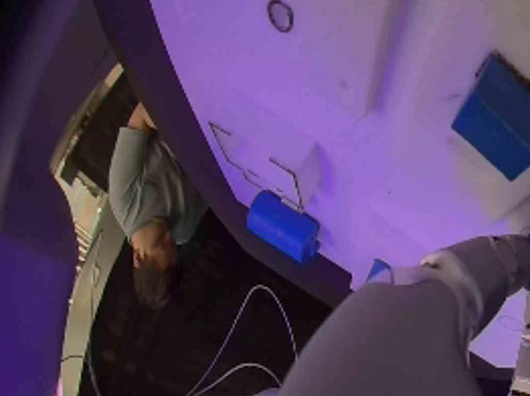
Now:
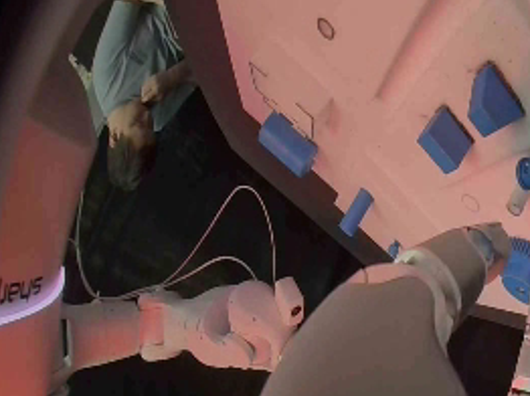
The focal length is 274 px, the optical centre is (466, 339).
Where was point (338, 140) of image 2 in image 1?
[338, 204]
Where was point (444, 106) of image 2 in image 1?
[491, 56]
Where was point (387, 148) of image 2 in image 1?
[402, 190]
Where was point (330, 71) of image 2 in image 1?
[304, 97]
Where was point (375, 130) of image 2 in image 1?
[380, 167]
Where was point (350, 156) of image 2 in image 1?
[357, 221]
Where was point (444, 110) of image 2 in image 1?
[492, 63]
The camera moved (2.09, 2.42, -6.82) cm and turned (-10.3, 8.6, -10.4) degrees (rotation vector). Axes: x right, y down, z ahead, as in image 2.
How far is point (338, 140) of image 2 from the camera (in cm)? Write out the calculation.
In image 1: (338, 204)
Lens distortion: too large to triangulate
Depth by eye ≈ 20.2 cm
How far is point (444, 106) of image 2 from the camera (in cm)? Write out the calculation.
In image 1: (491, 56)
Lens distortion: too large to triangulate
Depth by eye ≈ 11.4 cm
